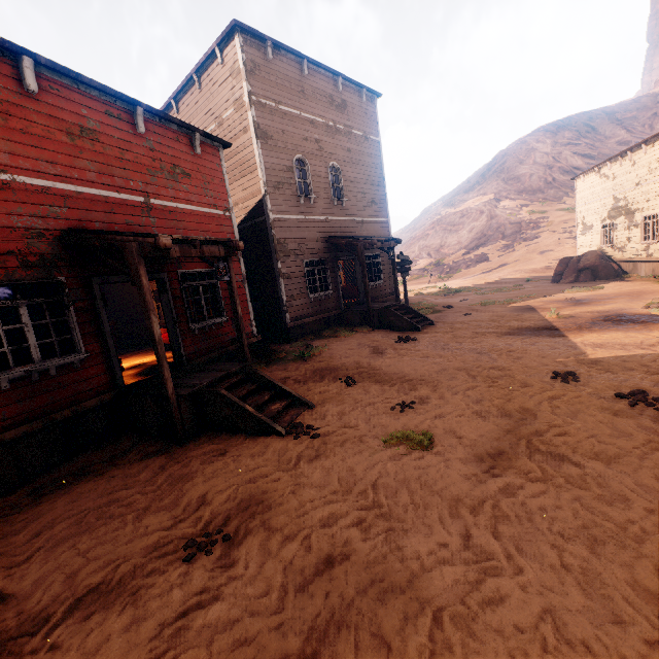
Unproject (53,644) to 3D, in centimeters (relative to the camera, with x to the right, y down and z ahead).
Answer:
(-225, 256, 268)

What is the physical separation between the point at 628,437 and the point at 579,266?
67.8 ft

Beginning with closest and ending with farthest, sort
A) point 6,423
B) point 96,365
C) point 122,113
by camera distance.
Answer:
point 6,423 → point 96,365 → point 122,113

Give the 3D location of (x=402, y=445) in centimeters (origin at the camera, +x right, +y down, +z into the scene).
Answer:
(107, 170, 485)

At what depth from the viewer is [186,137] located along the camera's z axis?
8992mm

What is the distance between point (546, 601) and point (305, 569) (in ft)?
6.35

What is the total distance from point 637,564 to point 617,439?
6.86 ft

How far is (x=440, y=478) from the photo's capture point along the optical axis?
400 cm

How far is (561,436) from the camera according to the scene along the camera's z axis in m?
4.45

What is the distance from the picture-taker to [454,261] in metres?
46.0

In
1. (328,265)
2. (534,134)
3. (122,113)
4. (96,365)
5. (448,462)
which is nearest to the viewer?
(448,462)

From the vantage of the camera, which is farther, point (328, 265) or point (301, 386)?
point (328, 265)

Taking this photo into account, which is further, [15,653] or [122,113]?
[122,113]

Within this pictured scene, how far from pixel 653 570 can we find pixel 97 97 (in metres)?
10.8

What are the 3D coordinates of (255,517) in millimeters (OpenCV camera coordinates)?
(-846, 2159, 3785)

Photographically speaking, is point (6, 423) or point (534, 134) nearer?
point (6, 423)

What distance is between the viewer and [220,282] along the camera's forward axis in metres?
9.80

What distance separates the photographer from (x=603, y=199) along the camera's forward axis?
21719 mm

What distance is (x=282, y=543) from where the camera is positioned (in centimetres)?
338

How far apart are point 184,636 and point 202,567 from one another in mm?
637

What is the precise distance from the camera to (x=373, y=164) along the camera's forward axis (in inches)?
653

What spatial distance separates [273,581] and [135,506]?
98.8 inches

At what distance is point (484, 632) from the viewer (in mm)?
2320
